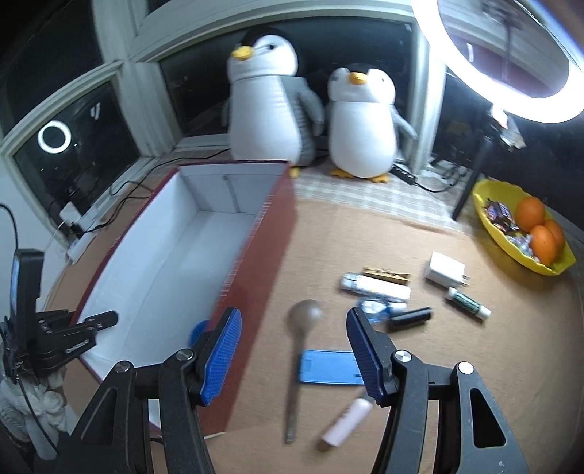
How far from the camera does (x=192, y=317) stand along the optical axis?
0.866 feet

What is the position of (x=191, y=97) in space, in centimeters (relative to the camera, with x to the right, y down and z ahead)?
(-28.7, -44.2, 48.0)

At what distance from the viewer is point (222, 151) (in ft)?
1.735

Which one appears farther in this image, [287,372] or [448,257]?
[448,257]

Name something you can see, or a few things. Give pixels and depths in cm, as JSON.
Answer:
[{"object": "spoon", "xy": [298, 350], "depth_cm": 23.0}, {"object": "penguins", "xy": [270, 95], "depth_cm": 30.9}]

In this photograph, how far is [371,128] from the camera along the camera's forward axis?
30.7 centimetres

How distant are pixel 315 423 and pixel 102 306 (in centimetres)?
28.0

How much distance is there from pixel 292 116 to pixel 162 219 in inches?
10.86

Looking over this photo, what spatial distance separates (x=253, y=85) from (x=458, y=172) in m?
0.392

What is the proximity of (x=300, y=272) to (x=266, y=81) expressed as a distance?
1.033 ft

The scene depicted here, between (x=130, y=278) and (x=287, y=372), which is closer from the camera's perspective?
(x=287, y=372)

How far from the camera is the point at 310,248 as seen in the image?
1.020 ft

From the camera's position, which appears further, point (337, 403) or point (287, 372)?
point (287, 372)

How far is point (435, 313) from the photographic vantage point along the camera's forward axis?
23.1cm

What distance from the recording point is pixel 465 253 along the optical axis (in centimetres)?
27.3

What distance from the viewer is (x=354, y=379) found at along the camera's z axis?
7.86 inches

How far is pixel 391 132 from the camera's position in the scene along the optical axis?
312mm

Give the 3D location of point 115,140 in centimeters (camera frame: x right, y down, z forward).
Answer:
(-53.9, -34.3, 45.7)
